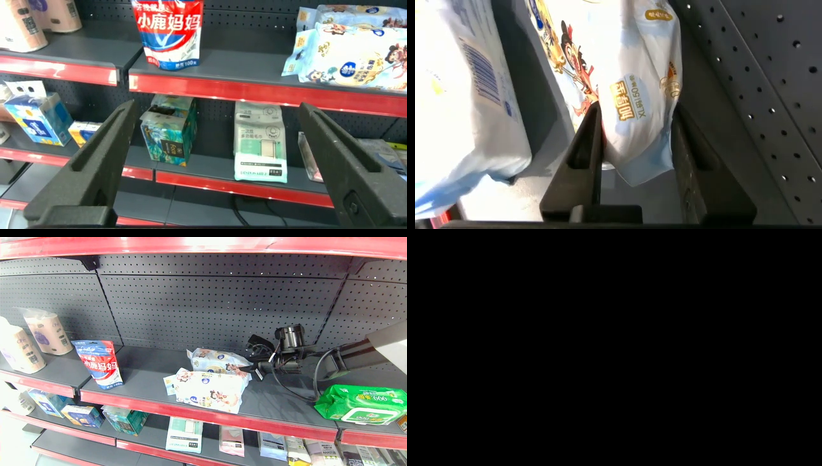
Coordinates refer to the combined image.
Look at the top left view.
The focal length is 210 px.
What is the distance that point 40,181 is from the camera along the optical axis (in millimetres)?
1017

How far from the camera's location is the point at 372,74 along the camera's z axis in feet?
1.267

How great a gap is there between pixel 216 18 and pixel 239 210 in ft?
2.609

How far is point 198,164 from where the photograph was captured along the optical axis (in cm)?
71.8

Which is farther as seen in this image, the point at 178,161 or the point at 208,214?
the point at 208,214

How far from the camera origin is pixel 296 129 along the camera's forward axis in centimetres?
84.9

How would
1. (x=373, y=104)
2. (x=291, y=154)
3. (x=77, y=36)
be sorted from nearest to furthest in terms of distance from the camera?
(x=373, y=104), (x=77, y=36), (x=291, y=154)

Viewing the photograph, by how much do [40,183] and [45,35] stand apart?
79.0 centimetres

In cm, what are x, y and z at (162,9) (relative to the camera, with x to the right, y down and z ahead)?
(-8.0, -21.2, 40.2)

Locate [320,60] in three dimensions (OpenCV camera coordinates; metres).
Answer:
(0.220, -0.109, 0.389)

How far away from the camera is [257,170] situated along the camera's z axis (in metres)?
0.669

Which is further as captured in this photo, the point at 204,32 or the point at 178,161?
the point at 178,161

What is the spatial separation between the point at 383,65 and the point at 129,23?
647 millimetres

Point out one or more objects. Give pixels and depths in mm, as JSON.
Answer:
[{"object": "teal box", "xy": [167, 130], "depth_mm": 600}]

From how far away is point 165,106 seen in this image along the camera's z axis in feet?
2.169

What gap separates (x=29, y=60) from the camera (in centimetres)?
46.8

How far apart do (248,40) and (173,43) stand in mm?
240

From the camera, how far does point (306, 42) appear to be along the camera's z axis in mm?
398
